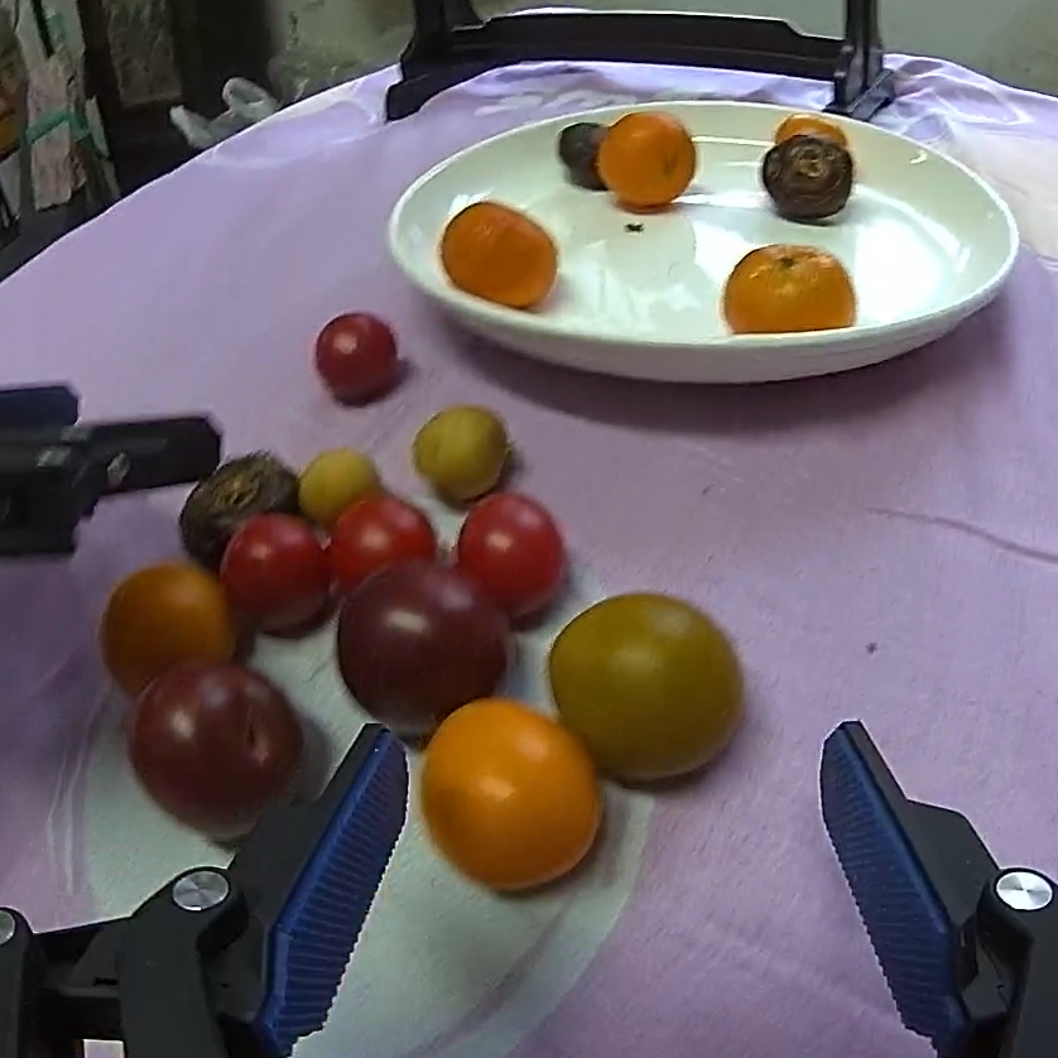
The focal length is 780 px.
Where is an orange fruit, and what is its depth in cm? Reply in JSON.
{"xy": [510, 792], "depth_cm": 13.2}
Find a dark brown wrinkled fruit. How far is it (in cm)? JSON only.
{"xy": [804, 171], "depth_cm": 30.8}
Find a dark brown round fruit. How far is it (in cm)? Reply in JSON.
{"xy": [426, 644], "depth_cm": 15.5}
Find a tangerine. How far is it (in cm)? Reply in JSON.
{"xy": [777, 291], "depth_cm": 22.4}
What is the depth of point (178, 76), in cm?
122.4
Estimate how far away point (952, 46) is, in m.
0.840
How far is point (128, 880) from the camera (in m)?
0.145
